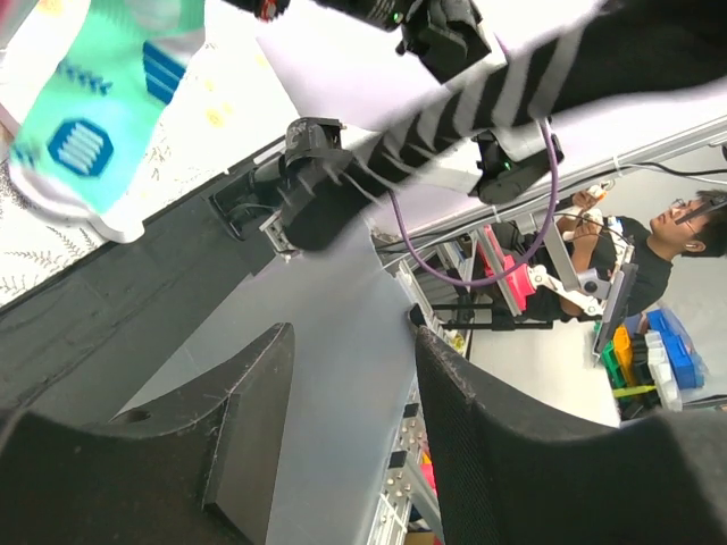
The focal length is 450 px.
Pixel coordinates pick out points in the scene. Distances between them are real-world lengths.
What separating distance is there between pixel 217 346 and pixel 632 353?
2.64m

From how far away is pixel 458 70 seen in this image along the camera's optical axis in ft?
1.40

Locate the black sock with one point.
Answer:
[489, 97]

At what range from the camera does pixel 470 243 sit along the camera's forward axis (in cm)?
126.7

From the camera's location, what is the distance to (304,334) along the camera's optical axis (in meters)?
0.64

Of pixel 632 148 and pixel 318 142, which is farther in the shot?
pixel 632 148

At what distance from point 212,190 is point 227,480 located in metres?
0.54

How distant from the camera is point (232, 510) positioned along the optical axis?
0.259 ft

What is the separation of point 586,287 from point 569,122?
1.077 feet

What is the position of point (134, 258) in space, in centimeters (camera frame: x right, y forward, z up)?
(-22.1, 44.5, 1.8)

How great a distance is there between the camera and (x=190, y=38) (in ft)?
1.27

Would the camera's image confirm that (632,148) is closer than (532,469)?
No

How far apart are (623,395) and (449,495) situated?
278.4cm

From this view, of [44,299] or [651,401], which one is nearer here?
[44,299]

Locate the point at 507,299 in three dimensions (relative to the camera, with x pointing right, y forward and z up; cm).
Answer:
(52.1, 151.8, -7.7)

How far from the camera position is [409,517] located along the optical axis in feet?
2.42

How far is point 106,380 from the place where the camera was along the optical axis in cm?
38.4

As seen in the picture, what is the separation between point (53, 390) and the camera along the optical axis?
348mm
